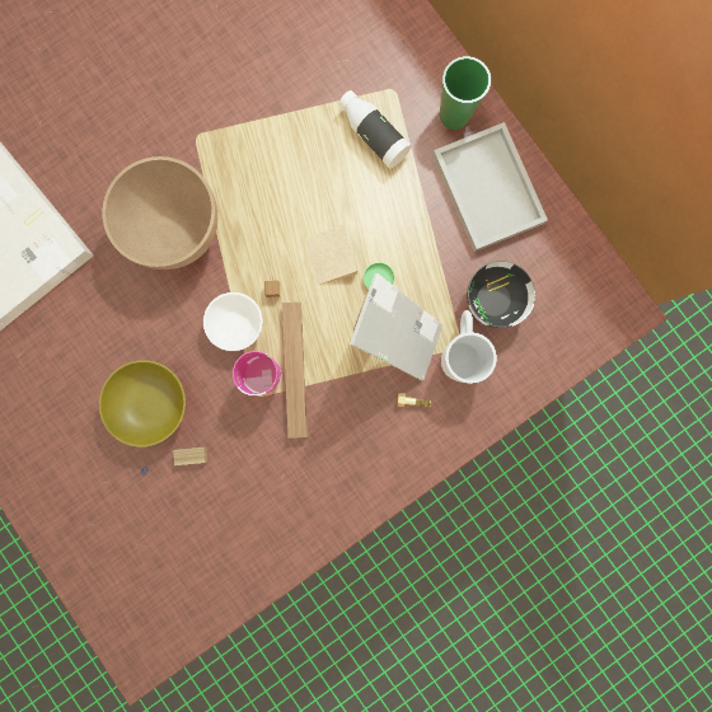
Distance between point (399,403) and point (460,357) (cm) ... 12.5
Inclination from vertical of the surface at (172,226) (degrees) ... 90
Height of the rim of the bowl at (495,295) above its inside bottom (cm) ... 5.0
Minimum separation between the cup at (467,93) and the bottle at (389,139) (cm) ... 7.3
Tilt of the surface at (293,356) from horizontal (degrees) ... 0
